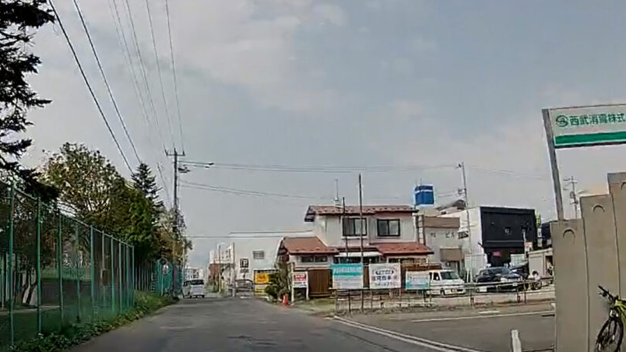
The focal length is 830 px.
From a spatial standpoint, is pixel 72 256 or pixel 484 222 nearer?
pixel 72 256

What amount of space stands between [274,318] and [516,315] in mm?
8929

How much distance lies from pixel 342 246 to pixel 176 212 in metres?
13.8

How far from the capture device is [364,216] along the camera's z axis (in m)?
66.6

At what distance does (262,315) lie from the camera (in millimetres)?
34910

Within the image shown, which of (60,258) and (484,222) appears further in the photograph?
(484,222)

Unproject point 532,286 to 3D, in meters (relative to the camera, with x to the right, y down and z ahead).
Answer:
(12.08, 6.11, 45.82)

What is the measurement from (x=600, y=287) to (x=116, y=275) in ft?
65.3

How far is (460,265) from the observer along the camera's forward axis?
7763cm

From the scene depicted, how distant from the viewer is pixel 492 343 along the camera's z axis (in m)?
17.8

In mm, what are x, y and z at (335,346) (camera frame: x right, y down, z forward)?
(501, 3711, 18125)

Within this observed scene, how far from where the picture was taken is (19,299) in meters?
14.2

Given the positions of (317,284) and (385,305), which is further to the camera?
(317,284)

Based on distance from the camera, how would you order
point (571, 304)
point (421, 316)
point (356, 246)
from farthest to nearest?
point (356, 246), point (421, 316), point (571, 304)

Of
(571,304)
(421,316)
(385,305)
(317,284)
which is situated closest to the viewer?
(571,304)

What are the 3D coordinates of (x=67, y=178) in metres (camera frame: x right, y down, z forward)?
(-13.55, 0.15, 45.69)

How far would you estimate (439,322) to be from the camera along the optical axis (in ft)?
86.1

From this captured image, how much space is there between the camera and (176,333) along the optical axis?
2252 centimetres

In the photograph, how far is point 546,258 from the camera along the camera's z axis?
192 ft

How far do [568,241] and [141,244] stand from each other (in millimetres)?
33952

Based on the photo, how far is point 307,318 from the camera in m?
32.1

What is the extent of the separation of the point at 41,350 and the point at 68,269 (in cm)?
475

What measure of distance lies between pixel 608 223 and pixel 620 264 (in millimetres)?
688
